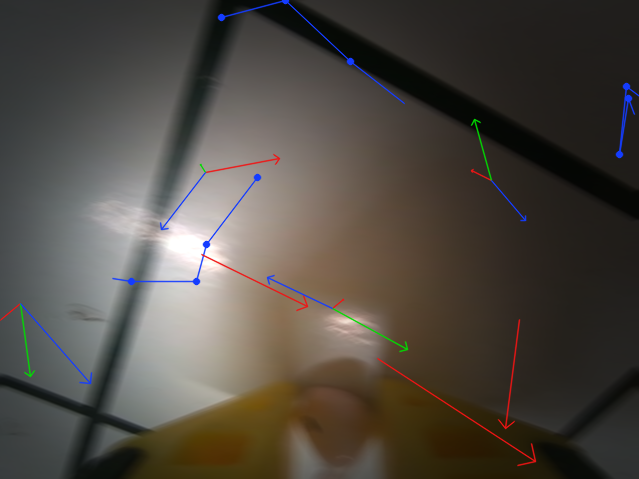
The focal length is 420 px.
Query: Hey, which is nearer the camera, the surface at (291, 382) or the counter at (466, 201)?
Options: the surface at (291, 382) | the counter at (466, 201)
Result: the counter at (466, 201)
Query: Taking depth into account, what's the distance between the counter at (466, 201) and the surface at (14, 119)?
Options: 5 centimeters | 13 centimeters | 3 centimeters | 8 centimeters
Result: 8 centimeters
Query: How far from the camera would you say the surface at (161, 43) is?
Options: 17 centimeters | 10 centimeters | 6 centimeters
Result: 6 centimeters
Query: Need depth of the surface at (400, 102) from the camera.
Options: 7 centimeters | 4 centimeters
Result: 7 centimeters
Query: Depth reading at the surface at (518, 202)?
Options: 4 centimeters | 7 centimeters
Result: 7 centimeters
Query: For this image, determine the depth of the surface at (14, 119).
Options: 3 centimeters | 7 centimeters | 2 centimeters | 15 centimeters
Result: 7 centimeters
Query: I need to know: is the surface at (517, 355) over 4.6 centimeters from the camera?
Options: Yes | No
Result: Yes
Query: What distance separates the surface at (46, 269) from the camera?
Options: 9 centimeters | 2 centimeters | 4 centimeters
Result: 9 centimeters
